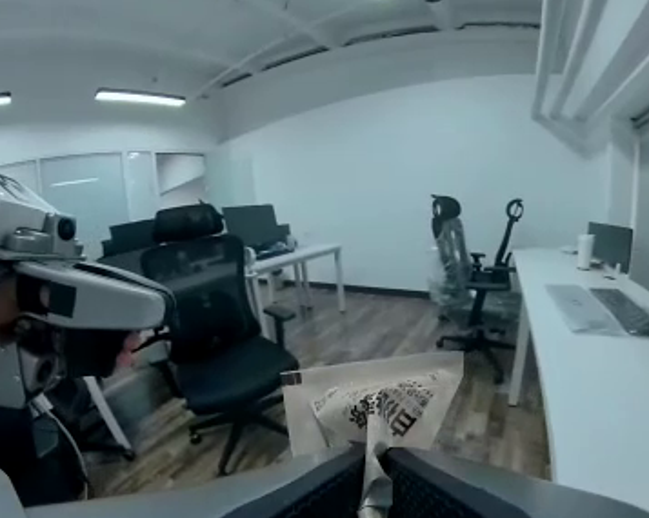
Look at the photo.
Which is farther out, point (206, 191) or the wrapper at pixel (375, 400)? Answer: Point (206, 191).
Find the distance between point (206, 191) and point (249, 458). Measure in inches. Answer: 173.2 inches.
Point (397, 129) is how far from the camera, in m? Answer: 2.993 meters.
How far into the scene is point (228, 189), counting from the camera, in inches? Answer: 183.9 inches.
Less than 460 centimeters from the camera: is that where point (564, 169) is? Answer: Yes.
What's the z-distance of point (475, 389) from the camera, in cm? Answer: 135.6 centimeters.
